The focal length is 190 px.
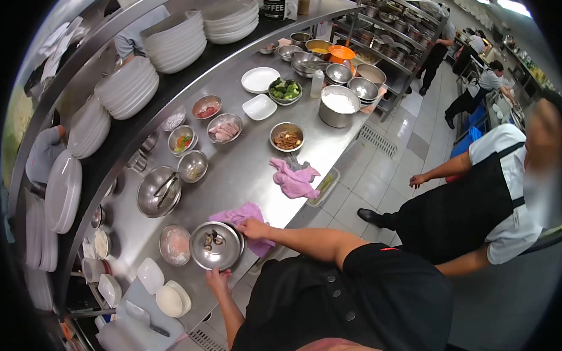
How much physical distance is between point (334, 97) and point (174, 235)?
1.010 metres

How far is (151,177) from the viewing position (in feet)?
2.389

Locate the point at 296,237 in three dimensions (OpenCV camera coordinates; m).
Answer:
(0.041, 0.173, 0.503)

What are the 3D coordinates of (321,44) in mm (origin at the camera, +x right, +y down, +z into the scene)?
(269, -912, 1062)

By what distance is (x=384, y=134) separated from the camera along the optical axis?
2020 millimetres

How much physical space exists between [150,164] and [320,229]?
948 millimetres

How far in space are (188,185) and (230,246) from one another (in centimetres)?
36.2

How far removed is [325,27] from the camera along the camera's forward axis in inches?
112.17

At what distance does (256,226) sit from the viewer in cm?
60.3

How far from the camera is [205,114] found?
0.921 metres

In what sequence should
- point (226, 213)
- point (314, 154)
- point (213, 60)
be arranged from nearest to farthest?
point (213, 60)
point (226, 213)
point (314, 154)

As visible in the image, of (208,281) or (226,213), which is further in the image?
(226,213)

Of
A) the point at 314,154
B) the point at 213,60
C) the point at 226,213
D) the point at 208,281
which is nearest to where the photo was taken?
the point at 213,60

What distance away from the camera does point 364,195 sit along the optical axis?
172.2 cm

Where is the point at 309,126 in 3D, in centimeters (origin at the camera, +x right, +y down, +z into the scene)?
(14.2, -24.8, 92.7)

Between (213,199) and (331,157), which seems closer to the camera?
(213,199)

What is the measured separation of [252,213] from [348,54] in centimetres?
110.8

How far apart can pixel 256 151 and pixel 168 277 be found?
76.8 centimetres

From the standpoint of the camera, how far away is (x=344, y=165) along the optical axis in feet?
6.038

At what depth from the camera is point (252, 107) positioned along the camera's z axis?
35.59 inches

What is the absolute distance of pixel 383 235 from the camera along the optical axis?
152.4cm

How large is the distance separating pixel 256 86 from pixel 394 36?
179.3cm

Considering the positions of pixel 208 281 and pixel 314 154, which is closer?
pixel 208 281
